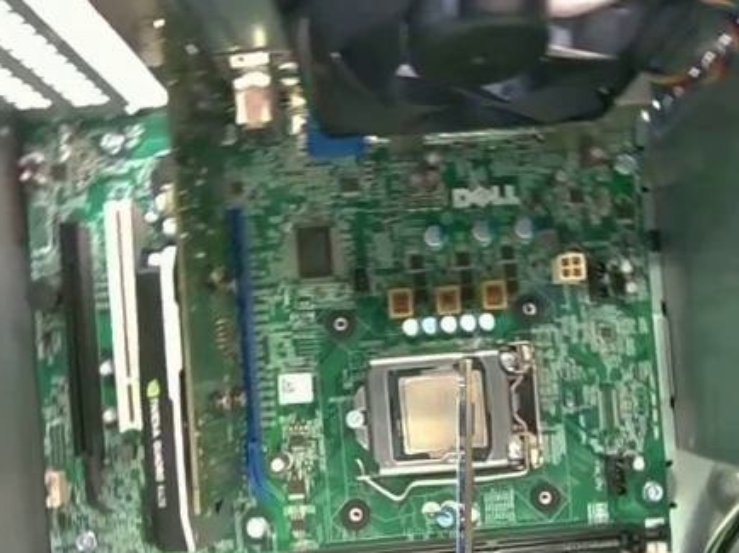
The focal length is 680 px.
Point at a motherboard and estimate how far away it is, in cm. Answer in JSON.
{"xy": [261, 298], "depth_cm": 26.6}
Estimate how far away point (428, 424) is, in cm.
26.1
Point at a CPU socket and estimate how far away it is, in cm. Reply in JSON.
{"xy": [409, 400], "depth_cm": 26.1}
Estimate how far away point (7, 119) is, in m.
0.256
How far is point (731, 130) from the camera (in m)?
0.214
